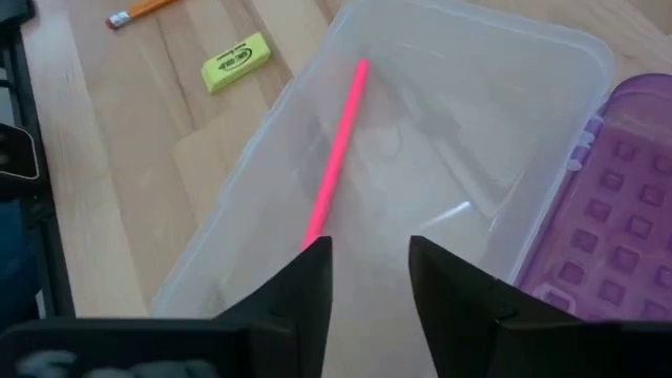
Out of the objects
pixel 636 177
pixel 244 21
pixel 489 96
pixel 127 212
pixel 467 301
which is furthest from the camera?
pixel 244 21

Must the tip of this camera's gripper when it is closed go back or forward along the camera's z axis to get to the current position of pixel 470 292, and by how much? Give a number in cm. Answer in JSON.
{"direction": "back", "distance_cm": 4.1}

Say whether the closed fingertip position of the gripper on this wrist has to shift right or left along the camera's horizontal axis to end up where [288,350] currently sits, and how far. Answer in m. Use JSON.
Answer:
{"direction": "left", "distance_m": 0.018}

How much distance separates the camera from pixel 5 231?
0.225 m

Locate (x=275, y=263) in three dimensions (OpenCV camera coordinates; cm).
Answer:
(-3.3, 3.9, 18.4)

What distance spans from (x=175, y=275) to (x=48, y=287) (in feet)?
0.283

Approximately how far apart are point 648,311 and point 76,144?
13.33 inches

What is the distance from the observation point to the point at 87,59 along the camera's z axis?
260 millimetres

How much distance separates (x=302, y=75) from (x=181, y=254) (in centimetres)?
13.2

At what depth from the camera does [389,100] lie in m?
0.199

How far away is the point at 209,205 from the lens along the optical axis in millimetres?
203

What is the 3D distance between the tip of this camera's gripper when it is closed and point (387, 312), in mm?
70

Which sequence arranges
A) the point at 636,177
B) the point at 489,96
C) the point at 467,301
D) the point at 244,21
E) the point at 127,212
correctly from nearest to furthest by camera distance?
the point at 467,301 < the point at 636,177 < the point at 489,96 < the point at 127,212 < the point at 244,21

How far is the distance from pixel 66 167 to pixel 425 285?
257mm

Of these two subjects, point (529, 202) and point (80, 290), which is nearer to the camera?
point (529, 202)

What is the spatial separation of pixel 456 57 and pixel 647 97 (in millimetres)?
93

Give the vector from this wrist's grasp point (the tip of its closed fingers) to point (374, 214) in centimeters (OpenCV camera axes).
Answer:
(0.9, -0.6, 7.1)

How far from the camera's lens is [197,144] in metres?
0.218

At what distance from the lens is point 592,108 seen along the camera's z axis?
14.0 cm

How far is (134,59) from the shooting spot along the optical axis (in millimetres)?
250

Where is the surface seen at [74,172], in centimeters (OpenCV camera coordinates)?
(-18.0, -1.2, 23.0)

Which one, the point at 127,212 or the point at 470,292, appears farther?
the point at 127,212

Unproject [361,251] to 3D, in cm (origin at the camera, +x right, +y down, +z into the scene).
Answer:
(1.3, 3.1, 17.6)

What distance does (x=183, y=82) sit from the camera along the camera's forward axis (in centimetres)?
23.5

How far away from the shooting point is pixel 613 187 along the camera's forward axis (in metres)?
0.159

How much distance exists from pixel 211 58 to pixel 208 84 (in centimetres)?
2.4

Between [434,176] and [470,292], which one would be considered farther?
[434,176]
